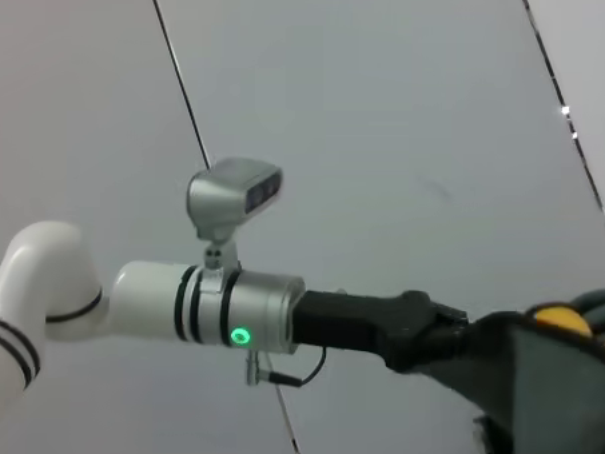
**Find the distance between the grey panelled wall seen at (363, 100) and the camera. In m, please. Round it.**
0.83

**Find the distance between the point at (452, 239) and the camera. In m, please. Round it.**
0.83

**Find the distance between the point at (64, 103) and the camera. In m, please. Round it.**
0.79

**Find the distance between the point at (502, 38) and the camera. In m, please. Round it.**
0.87

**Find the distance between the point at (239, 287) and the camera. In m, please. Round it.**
0.54

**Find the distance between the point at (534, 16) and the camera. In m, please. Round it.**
0.86

